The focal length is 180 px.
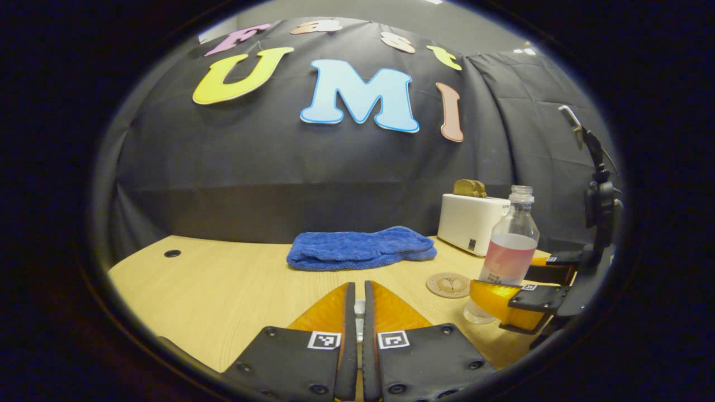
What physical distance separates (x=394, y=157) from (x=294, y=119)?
0.327m

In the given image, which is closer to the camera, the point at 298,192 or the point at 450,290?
the point at 450,290

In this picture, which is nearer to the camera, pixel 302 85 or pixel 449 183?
pixel 302 85

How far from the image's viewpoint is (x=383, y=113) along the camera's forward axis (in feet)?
1.604

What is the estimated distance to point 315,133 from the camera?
0.452 metres

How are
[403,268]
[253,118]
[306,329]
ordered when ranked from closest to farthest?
[306,329], [403,268], [253,118]

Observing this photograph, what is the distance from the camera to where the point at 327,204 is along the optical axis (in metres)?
0.492

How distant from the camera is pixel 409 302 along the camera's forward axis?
0.227 metres

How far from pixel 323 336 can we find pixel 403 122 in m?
0.612

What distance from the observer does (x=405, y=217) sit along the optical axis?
1.852ft

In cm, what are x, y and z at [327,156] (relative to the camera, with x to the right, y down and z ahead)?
(-8.3, -15.8, 47.0)

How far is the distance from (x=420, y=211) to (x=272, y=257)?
0.477 metres

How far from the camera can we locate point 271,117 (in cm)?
40.9

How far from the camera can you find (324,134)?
458 mm

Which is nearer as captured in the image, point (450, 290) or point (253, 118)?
point (450, 290)

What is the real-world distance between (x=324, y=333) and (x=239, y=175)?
49.2 centimetres

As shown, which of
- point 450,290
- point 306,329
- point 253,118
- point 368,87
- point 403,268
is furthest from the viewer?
point 368,87

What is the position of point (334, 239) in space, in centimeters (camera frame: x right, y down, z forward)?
(-5.8, 9.5, 44.5)

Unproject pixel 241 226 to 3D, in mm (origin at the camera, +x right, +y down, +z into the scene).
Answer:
(-335, 64, 435)

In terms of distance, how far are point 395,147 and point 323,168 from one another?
0.768 feet

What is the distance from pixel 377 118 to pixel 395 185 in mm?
244

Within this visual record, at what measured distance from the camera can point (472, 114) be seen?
600mm

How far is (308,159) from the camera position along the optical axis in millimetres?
458
